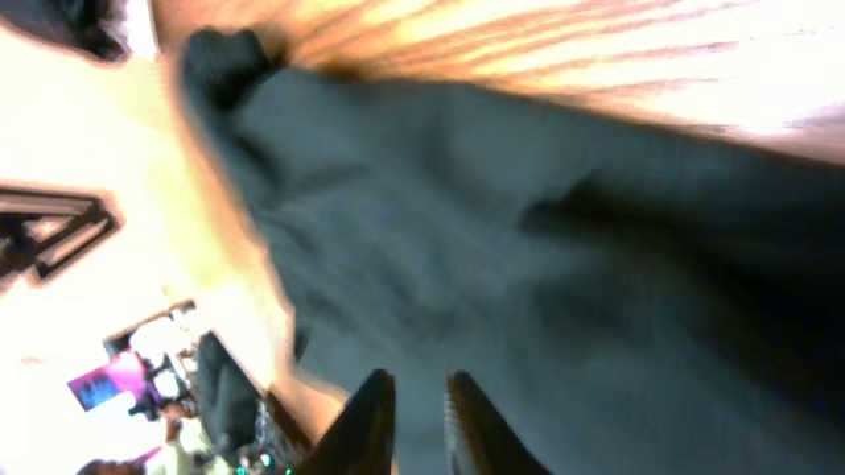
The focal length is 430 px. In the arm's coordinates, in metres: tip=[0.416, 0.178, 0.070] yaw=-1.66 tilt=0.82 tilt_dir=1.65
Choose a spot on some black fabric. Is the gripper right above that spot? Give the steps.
Black fabric: at (535, 244)
Going straight down, the gripper lands at: (568, 275)
Gap right in the image ≈ -0.013 m
Gap up in the image ≈ 0.004 m
Image right, in the arm's axes = (cos(yaw), sin(yaw)) = (cos(-1.66), sin(-1.66)) = (-0.089, -0.996)
Image up, in the arm's axes = (-sin(yaw), cos(yaw)) = (0.996, -0.089)
Move = gap right · image right + gap up · image up = -0.013 · (-0.089, -0.996) + 0.004 · (0.996, -0.089) = (0.005, 0.013) m
Goal = tip + move = (0.416, 0.178) + (0.005, 0.013) = (0.421, 0.191) m
Length of the move = √(0.005² + 0.013²) = 0.014 m
Lined up (within 0.02 m)? 0.014 < 0.02, so yes
